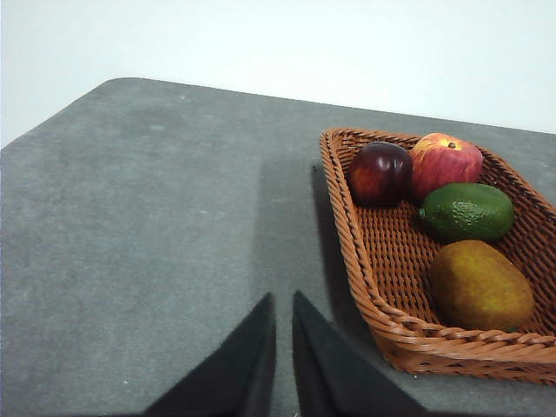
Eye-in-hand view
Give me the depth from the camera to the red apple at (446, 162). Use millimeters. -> The red apple at (446, 162) sits about 372 millimeters away.
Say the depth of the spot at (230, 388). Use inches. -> That's 2.9 inches.
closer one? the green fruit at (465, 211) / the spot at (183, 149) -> The green fruit at (465, 211) sits closer.
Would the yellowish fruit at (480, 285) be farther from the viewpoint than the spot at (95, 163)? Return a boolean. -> false
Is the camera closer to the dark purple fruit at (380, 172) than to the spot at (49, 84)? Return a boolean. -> true
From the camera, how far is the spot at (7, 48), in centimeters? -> It's about 64.7 centimeters away.
